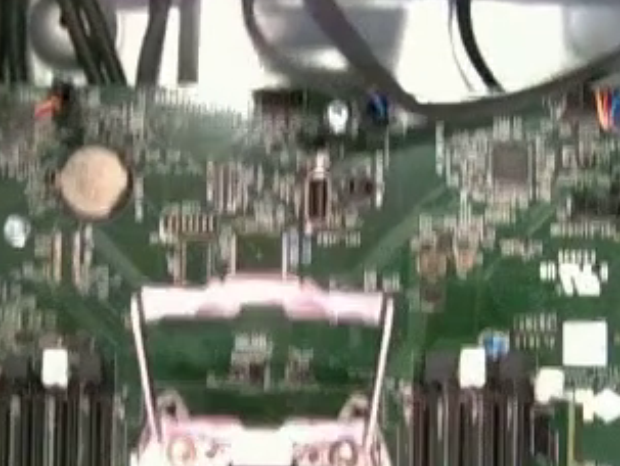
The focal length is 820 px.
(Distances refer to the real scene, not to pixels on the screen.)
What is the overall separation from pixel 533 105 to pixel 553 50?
2.7 cm

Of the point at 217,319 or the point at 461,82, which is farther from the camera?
the point at 461,82

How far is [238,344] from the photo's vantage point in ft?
0.78

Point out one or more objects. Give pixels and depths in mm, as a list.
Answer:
- metal retaining plate [264, 319]: 237 mm

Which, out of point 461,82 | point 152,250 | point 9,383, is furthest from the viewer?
point 461,82

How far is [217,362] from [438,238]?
75 millimetres

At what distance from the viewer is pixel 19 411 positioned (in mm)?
226

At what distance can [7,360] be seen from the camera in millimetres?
216

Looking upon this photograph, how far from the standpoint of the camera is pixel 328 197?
0.23 metres

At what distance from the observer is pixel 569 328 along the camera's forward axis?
0.793 ft

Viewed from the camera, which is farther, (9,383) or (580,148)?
(580,148)

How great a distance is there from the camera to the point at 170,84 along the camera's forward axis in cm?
24.6

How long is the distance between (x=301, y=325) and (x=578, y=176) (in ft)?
0.31

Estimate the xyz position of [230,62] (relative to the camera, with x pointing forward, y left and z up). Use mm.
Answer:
(261, 25, 53)

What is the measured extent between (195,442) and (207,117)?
9.6 cm

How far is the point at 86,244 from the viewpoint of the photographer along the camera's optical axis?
0.780 feet

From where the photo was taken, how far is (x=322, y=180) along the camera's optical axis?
0.759 ft

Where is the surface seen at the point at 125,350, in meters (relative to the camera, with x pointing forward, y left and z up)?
(0.234, 0.054, -0.035)
